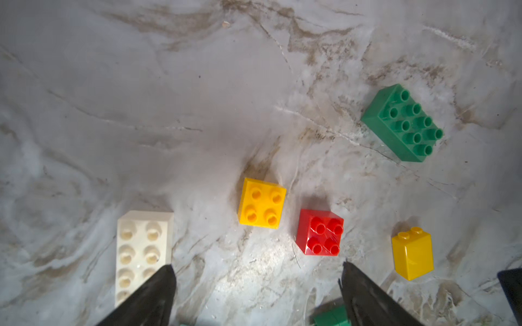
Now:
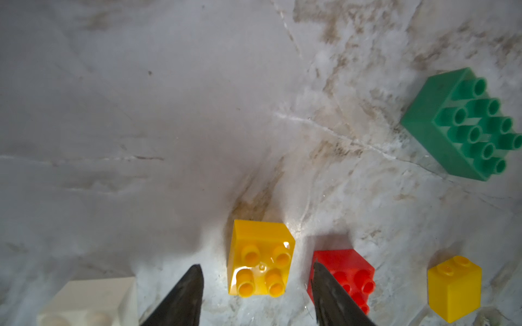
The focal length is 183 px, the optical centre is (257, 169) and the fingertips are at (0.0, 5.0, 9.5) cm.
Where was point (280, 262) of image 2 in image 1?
[276, 202]
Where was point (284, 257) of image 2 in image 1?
[278, 198]
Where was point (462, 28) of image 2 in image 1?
[399, 60]
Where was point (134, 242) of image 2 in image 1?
[176, 186]
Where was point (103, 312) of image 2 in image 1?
[157, 226]
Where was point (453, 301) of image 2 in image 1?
[410, 261]
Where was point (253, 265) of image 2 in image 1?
[257, 200]
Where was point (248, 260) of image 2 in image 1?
[253, 198]
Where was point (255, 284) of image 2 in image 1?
[258, 216]
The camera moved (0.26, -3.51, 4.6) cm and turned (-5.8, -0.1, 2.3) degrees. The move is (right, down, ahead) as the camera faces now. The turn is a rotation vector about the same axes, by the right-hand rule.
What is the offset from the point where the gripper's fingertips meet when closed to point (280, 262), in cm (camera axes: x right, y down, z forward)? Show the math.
In image 1: (276, 202)
Lens distortion: small
With the camera's turn undone = (276, 202) rotated by (5.8, 0.1, -2.3) degrees = (277, 182)
Disparity in y = 182 − 262 = -80 px
Pixels from centre = 182 − 169 = 13 px
Depth = (focal length × move down − pixels from centre × move ahead) ÷ disparity = (183 × (-3.51) − 13 × 4.6) ÷ (-80) = (-642.33 − 59.8) ÷ (-80) = -702.13 ÷ (-80) = 8.8 cm
Right of the camera ≈ 1.1 cm
Down from the camera ≈ 4.2 cm
From the fingertips = (right, down, depth) − fingertips = (1.1, 4.2, 8.8) − (0.0, 5.0, 9.5) = (1.1, -0.8, -0.7) cm
Is that point where the fingertips would close? maybe
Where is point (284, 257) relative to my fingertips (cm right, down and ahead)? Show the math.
In image 1: (278, 198)
Lens distortion: small
With the camera's turn undone = (278, 198) rotated by (5.8, 0.1, -2.3) degrees = (279, 178)
Disparity in y = 178 − 257 = -79 px
Pixels from centre = 178 − 169 = 9 px
Depth = (focal length × move down − pixels from centre × move ahead) ÷ disparity = (183 × (-3.51) − 9 × 4.6) ÷ (-79) = (-642.33 − 41.4) ÷ (-79) = -683.73 ÷ (-79) = 8.7 cm
Right of the camera ≈ 1.3 cm
Down from the camera ≈ 3.9 cm
From the fingertips = (right, down, depth) − fingertips = (1.3, 3.9, 8.7) − (0.0, 5.0, 9.5) = (1.3, -1.1, -0.8) cm
Is that point where the fingertips would close? maybe
